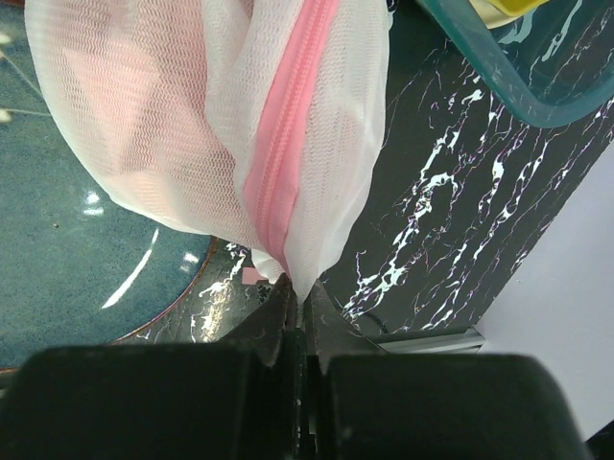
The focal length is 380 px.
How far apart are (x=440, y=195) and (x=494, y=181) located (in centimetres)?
7.3

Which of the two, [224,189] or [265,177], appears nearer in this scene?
[265,177]

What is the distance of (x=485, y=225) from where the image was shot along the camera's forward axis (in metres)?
0.43

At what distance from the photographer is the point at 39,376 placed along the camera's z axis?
1.28 inches

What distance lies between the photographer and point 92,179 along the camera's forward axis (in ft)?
0.69

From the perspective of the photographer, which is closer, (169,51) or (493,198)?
(169,51)

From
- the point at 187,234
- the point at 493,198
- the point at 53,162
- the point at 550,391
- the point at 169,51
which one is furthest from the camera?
the point at 493,198

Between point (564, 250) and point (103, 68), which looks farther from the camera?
point (564, 250)

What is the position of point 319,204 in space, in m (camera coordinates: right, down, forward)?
(0.004, -0.010, 0.123)

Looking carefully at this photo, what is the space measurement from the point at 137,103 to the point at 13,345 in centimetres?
18.9

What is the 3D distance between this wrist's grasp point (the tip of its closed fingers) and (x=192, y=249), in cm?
12.5

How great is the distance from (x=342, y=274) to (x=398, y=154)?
0.415 feet

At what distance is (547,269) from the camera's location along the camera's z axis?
1.774ft

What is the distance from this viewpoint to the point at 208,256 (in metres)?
0.25

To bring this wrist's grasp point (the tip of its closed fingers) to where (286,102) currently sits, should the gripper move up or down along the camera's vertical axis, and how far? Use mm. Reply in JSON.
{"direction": "up", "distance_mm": 59}

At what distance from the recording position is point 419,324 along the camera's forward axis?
0.50m

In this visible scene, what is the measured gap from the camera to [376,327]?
0.45 metres

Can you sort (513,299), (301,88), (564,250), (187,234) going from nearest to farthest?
1. (301,88)
2. (187,234)
3. (564,250)
4. (513,299)

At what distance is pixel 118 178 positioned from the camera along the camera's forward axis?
15.5cm

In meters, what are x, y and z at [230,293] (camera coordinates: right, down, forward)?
(-0.066, 0.051, 0.317)

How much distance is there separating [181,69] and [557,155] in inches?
17.00

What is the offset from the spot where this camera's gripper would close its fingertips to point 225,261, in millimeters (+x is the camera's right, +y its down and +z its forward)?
(-63, 2, 146)

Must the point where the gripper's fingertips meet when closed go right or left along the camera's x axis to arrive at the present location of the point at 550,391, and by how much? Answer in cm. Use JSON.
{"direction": "right", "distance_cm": 2.3}

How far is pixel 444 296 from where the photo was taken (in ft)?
1.59

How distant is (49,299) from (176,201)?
0.468ft

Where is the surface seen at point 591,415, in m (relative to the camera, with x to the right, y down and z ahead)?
(0.380, 0.245, 0.498)

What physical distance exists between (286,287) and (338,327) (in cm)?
3.8
